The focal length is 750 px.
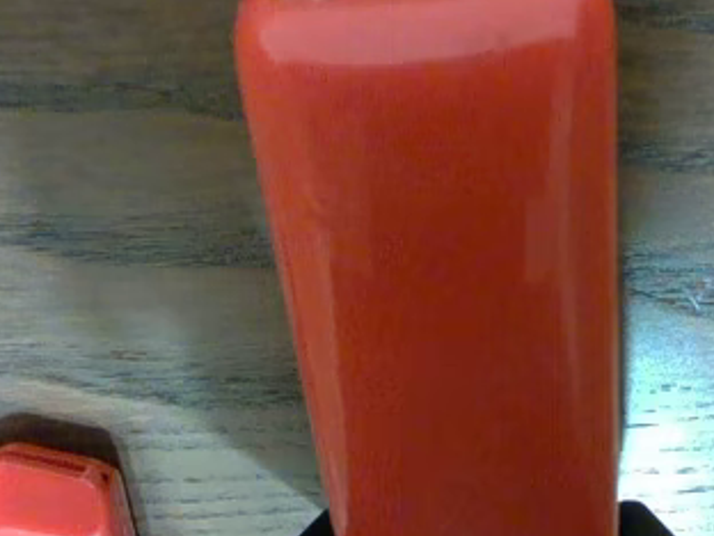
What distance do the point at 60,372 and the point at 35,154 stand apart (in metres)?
0.027

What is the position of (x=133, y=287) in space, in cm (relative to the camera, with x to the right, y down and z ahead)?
(-2.4, 0.2, 8.5)

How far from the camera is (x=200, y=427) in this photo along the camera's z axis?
0.312ft

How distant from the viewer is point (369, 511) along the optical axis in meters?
0.062

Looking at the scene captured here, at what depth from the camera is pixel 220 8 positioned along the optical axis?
0.225 feet

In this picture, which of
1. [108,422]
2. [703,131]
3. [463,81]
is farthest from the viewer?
[108,422]

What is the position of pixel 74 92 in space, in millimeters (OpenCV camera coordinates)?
(-26, -16, 74)

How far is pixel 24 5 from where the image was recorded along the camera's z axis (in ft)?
0.232

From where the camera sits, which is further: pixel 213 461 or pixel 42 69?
pixel 213 461

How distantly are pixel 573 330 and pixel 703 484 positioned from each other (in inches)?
2.23

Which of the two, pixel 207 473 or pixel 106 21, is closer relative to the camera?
pixel 106 21

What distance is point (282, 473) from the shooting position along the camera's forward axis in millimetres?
98

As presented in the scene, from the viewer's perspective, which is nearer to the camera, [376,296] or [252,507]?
[376,296]

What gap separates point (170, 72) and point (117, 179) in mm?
13

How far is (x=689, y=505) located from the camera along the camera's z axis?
0.317 feet

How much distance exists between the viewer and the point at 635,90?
6.8 centimetres

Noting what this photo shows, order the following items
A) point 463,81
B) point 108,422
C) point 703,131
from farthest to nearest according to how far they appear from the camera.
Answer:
point 108,422 → point 703,131 → point 463,81

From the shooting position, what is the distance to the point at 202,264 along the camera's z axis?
3.26 inches

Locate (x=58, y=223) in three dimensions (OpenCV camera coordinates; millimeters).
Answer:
(-30, -5, 82)

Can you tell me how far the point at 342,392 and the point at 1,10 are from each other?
46 mm

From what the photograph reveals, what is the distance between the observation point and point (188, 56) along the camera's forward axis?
2.80 inches

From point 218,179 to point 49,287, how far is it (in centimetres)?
2.4
